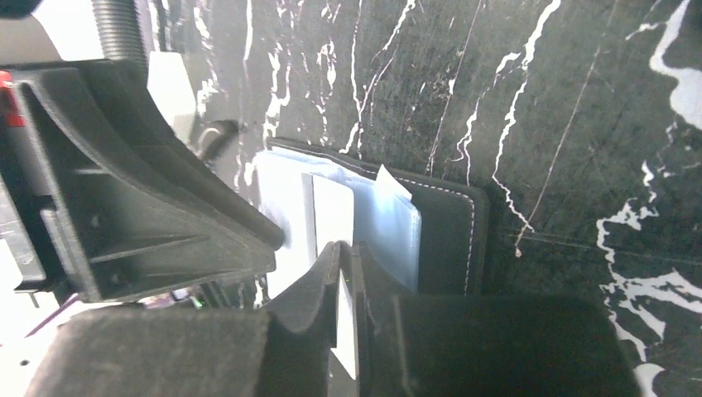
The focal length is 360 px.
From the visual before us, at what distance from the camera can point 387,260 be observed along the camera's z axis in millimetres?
152

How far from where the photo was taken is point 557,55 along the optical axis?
0.094 metres

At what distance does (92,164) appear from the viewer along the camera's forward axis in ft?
0.471

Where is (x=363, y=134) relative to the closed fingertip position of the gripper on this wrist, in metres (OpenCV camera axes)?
(0.007, -0.050, 0.012)

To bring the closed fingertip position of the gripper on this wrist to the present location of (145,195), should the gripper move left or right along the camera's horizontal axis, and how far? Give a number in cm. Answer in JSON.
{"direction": "left", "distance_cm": 8.7}

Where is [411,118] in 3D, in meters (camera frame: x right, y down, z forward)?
(0.023, -0.032, 0.138)

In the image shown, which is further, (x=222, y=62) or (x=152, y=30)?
(x=152, y=30)

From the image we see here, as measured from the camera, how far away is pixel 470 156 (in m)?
0.121

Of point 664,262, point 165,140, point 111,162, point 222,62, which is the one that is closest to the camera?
point 664,262

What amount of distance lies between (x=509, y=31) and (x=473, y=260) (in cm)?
7.3

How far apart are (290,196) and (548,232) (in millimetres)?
121

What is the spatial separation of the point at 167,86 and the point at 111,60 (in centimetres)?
21.3

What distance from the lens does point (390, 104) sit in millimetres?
144

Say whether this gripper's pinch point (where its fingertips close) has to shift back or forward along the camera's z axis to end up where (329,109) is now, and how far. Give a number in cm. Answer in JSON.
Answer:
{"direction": "forward", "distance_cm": 2.8}

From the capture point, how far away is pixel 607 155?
90 mm

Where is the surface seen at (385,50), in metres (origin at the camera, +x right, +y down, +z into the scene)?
(0.013, -0.060, 0.141)

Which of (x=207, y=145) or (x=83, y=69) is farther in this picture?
(x=207, y=145)

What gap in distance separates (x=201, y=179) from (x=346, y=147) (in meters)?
0.074

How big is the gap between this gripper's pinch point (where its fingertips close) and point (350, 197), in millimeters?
22

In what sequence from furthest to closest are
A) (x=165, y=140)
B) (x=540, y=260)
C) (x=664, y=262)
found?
(x=165, y=140)
(x=540, y=260)
(x=664, y=262)

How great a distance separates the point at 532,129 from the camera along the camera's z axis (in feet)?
0.337

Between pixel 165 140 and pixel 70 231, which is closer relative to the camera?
pixel 70 231

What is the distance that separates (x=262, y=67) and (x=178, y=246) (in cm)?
12.1

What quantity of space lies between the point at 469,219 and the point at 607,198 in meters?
0.040

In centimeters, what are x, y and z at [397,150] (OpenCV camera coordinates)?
(1.9, -2.1, 14.6)

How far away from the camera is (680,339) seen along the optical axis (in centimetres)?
8.6

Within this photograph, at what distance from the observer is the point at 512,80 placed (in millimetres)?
104
